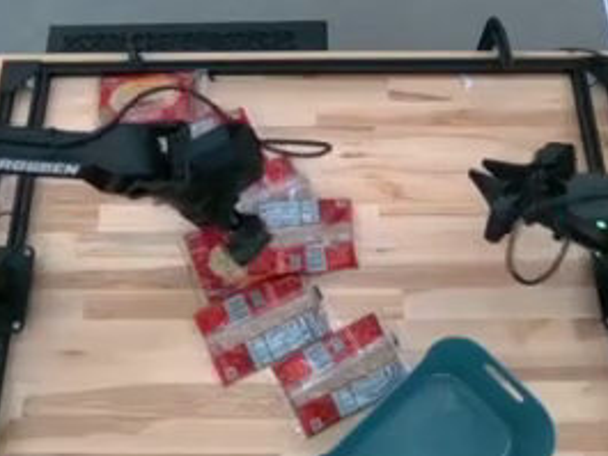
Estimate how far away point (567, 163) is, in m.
0.889
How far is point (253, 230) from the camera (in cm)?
87.9
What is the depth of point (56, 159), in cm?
72.4
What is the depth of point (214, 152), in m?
0.804
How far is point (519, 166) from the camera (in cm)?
97.1
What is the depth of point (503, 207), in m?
0.874
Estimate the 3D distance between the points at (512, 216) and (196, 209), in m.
0.383
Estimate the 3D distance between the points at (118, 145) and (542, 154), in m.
0.497
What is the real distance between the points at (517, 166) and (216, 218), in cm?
40.3
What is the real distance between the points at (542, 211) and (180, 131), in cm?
45.4
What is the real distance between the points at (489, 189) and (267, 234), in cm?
30.1
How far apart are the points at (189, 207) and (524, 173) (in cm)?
44.3
